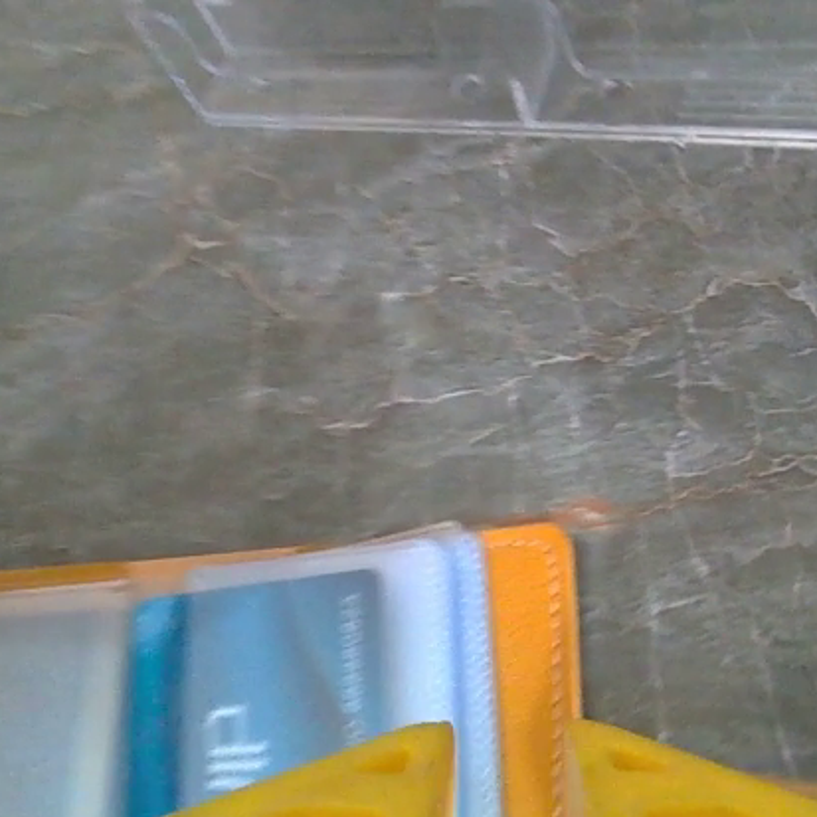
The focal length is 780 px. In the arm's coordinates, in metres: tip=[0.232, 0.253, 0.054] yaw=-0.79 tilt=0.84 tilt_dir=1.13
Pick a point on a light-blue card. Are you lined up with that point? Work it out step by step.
Light-blue card: at (275, 681)
Going straight down, the gripper lands at: (599, 750)
Gap right in the picture ~ -0.055 m
Gap up in the picture ~ 0.012 m
Picture right, in the arm's axes = (cos(yaw), sin(yaw)) = (cos(-0.79), sin(-0.79)) = (0.704, -0.710)
Picture up, in the arm's axes = (-sin(yaw), cos(yaw)) = (0.710, 0.704)
Move = gap right * picture right + gap up * picture up = -0.055 * (0.704, -0.710) + 0.012 * (0.710, 0.704) = (-0.030, 0.047) m
New position = tip + move = (0.232, 0.253) + (-0.030, 0.047) = (0.202, 0.300) m
Length of the move = sqrt((-0.030)**2 + 0.047**2) = 0.056 m
Lined up (within 0.02 m)? 0.056 >= 0.02, so no
